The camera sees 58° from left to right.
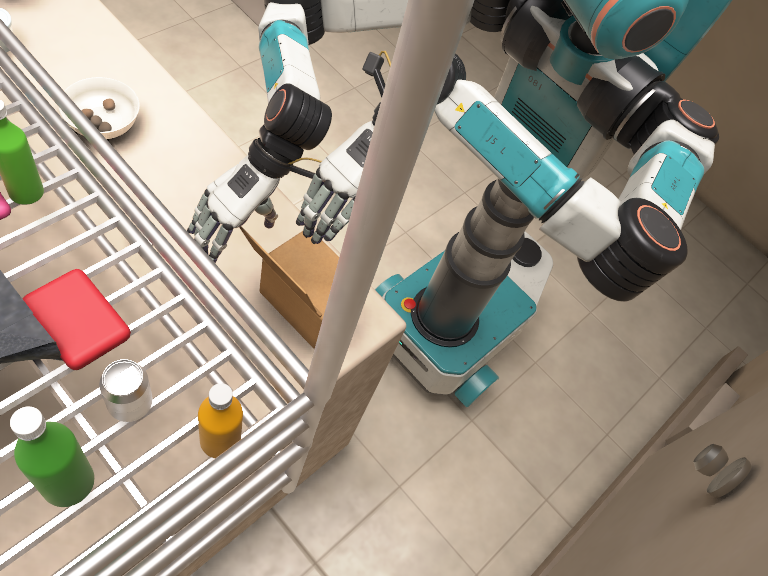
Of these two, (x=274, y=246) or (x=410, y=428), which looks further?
(x=410, y=428)

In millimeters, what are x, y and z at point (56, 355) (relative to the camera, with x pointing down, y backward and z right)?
(87, -895, -420)

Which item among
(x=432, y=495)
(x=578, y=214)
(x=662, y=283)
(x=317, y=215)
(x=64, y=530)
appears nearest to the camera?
(x=578, y=214)

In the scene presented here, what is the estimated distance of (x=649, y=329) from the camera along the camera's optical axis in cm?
234.0

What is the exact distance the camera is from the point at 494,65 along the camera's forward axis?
2866 millimetres

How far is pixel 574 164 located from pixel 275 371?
66.9 cm

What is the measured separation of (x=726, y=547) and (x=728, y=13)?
1987 millimetres

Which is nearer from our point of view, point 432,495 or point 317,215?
point 317,215

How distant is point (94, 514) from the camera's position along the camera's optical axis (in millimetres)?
1051

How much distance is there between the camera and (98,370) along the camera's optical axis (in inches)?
45.78

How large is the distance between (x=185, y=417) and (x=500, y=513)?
1.083m

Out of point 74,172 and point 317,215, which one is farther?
point 74,172

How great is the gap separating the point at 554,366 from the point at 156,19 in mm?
1916

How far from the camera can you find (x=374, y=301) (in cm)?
133.7

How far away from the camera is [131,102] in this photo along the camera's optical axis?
1429 mm

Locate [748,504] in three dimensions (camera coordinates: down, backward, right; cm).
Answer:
(28.6, -92.1, 48.1)

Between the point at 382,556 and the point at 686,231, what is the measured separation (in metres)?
1.659

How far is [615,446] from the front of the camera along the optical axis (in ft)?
6.867

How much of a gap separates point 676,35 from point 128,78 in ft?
3.563

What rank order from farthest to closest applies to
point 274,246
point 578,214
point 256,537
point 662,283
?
point 662,283 → point 256,537 → point 274,246 → point 578,214

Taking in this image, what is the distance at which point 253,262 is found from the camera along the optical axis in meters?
1.328

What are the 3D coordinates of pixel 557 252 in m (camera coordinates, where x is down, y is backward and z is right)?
(-0.124, -2.430, 0.604)

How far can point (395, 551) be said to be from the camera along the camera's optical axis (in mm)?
1811
